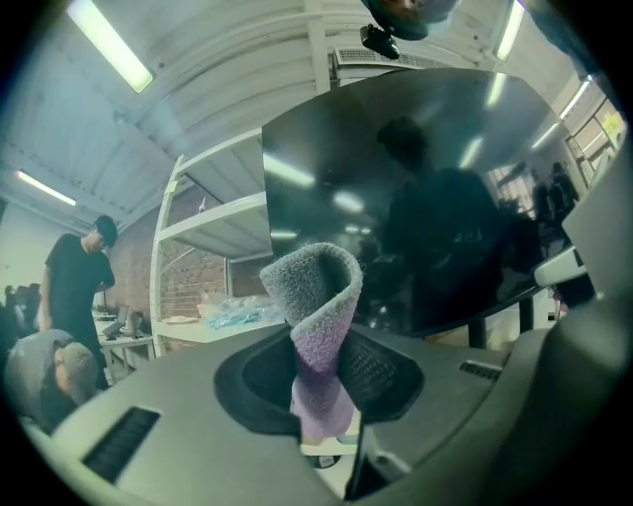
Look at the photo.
Prompt: The spot at pixel x=376, y=145 vs the spot at pixel x=231, y=298: is the first one nearer the camera?
Response: yes

Prompt: Less than 5 in between the lens and the spot at pixel x=432, y=303?
Response: no

Prompt: Depth to the spot at pixel x=289, y=203, please. Use inches.
Response: approx. 13.9 in

Prompt: depth from camera for the spot at pixel x=392, y=210
Use inches.
Response: approx. 10.6 in

Prompt: Is the spot at pixel x=401, y=280 less than 5 in out from the lens?
Response: no

Prompt: If I'm looking through this camera, how far away is the spot at pixel x=400, y=154? Use inches.
Response: approx. 10.5 in

